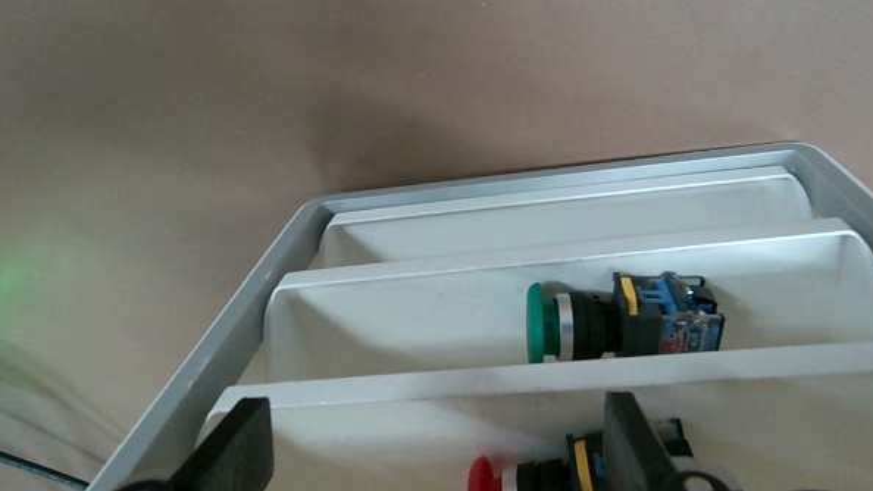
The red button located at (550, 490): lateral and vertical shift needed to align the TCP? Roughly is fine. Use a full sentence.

The horizontal and vertical correction to target the red button located at (550, 490) is 3 centimetres to the right and 3 centimetres down.

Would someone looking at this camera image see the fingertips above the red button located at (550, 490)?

Yes.

